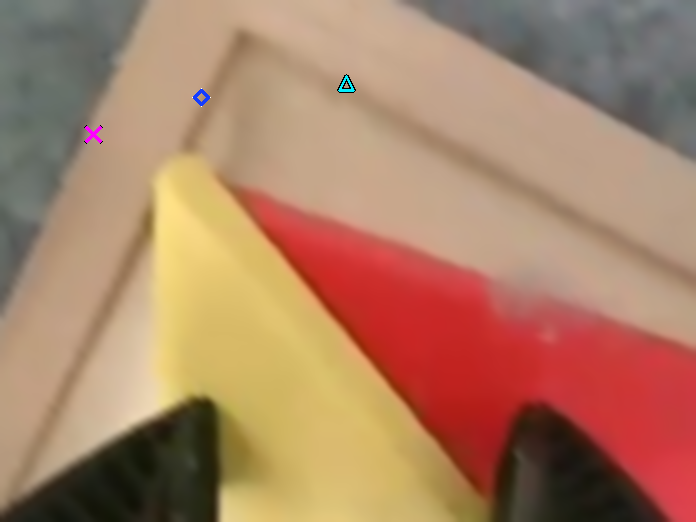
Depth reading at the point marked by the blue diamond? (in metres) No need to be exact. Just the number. 0.12
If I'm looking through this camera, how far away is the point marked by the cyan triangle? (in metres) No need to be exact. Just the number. 0.12
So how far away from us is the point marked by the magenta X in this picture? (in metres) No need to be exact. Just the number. 0.12
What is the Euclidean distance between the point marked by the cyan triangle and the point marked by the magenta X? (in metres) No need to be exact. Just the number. 0.03
